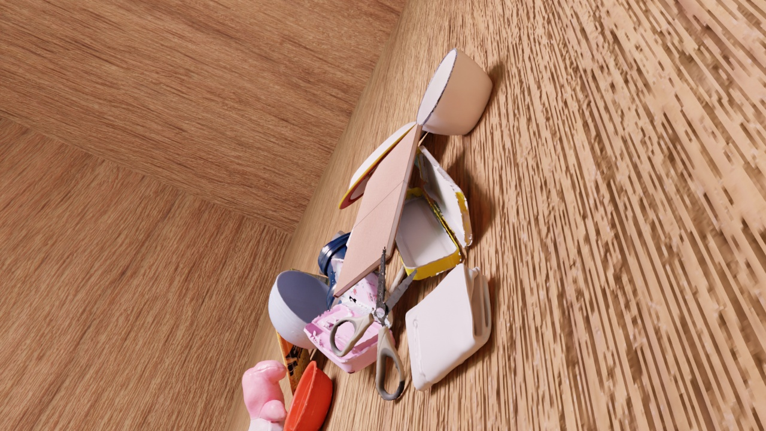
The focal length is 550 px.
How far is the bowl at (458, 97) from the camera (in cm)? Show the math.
Edge pixels: (468, 56), (430, 132)
Physical size across the view: about 11.6 cm
Size in pixels = sqrt((468 - 430)^2 + (132 - 56)^2) = 85 px
Depth = focal length * physical size / size in pixels = 550 * 11.6 / 85 = 75.1 cm
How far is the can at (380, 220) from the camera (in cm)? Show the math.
Edge pixels: (393, 187), (376, 267)
Physical size across the view: about 13.2 cm
Size in pixels = sqrt((393 - 376)^2 + (267 - 187)^2) = 82 px
Depth = focal length * physical size / size in pixels = 550 * 13.2 / 82 = 88.5 cm
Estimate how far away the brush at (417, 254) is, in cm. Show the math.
Edge pixels: (409, 198), (390, 314)
Physical size across the view: about 15.8 cm
Size in pixels = sqrt((409 - 390)^2 + (314 - 198)^2) = 118 px
Depth = focal length * physical size / size in pixels = 550 * 15.8 / 118 = 73.6 cm
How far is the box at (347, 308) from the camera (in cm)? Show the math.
Edge pixels: (306, 336), (377, 276)
Physical size across the view: about 12.4 cm
Size in pixels = sqrt((377 - 306)^2 + (336 - 276)^2) = 93 px
Depth = focal length * physical size / size in pixels = 550 * 12.4 / 93 = 73.3 cm
